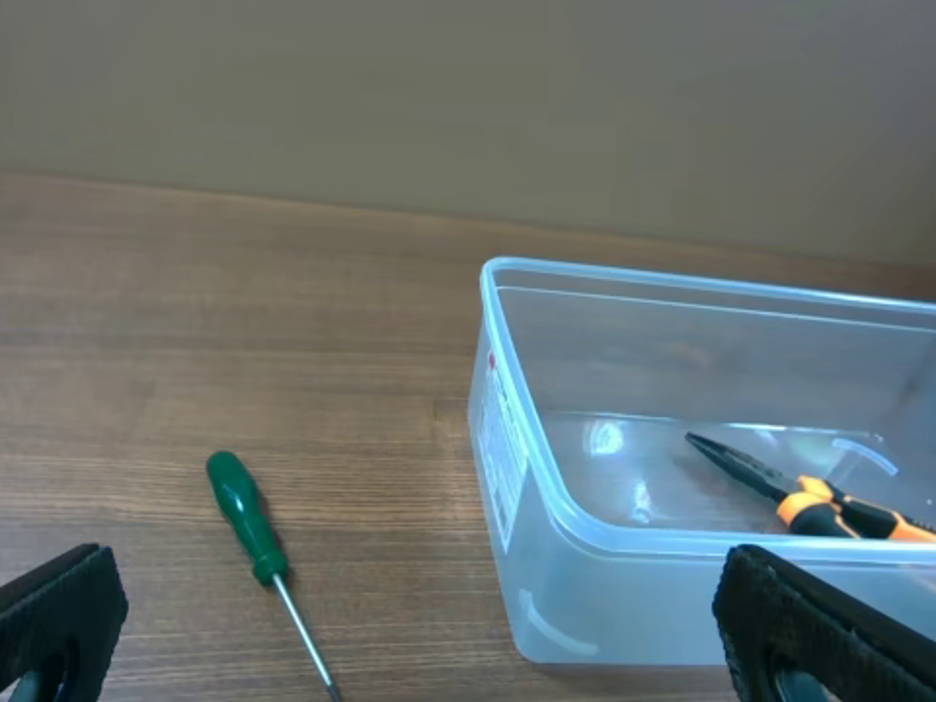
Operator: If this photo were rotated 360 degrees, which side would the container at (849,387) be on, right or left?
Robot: right
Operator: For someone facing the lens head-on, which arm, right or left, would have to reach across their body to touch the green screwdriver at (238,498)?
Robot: left
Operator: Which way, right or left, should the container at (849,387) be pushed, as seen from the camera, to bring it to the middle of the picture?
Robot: left
